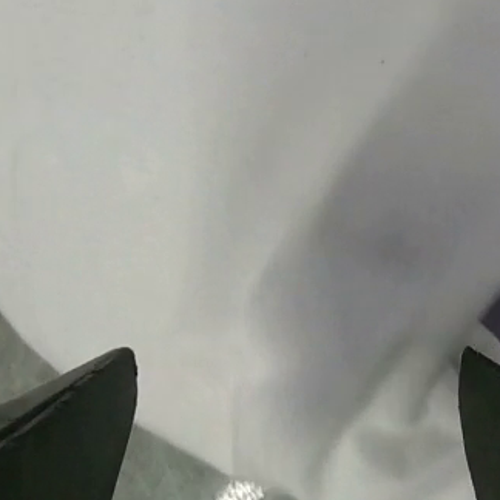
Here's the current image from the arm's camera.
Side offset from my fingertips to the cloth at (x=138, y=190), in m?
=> left 0.058
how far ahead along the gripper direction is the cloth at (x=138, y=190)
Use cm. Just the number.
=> 8.1
